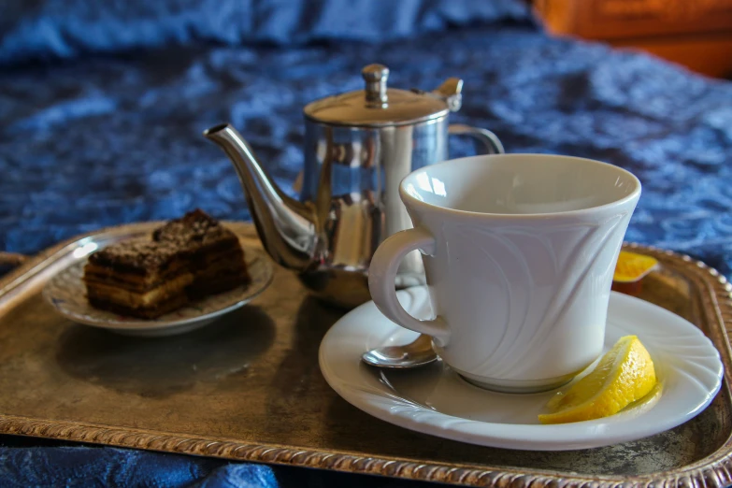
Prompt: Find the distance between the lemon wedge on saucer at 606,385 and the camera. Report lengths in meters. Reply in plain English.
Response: 0.429 m or so.

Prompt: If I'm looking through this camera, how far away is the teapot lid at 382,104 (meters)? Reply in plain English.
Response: I'd estimate 0.535 m.

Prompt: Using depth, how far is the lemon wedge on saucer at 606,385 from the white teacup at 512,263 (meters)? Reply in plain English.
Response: About 0.059 m apart.

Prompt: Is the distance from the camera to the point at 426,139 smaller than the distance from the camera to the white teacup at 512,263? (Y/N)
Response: N

